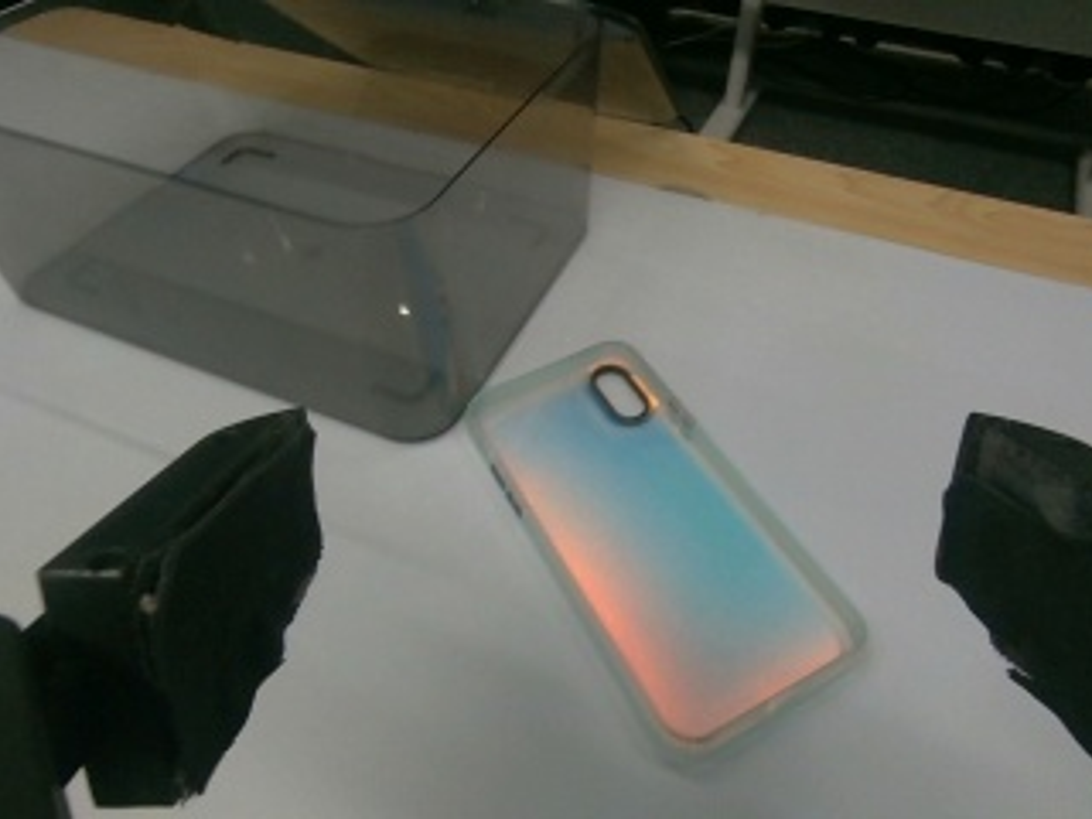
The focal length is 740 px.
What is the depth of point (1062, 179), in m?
1.507
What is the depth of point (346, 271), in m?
0.218
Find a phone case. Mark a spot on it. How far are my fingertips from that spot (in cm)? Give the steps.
Where the fingertips would meet: pixel (610, 451), depth ≈ 11.2 cm
Phone case: pixel (667, 547), depth ≈ 24.8 cm
Ahead = object depth - fingertip depth = 24.8 - 11.2 = 13.6 cm
Right of the fingertips ≈ 3.0 cm
Down from the fingertips ≈ 4.0 cm
Distance = sqrt(ahead^2 + right^2 + down^2) = sqrt(13.6^2 + 3.0^2 + 4.0^2) = 14.5 cm
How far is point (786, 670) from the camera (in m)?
0.220
